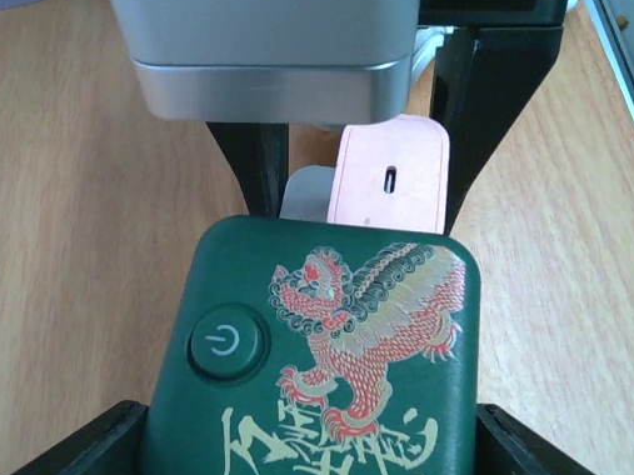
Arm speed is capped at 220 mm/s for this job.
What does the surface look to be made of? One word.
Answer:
Wood
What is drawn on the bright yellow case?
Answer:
The case is dark green, not bright yellow, and it has a scaly winged creature drawn on it.
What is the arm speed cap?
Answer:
The arm speed is capped at 220 mm/s.
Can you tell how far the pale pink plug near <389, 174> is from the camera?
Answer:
12.3 cm
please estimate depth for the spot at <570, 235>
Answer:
19.6 cm
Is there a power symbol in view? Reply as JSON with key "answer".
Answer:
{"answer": "yes"}
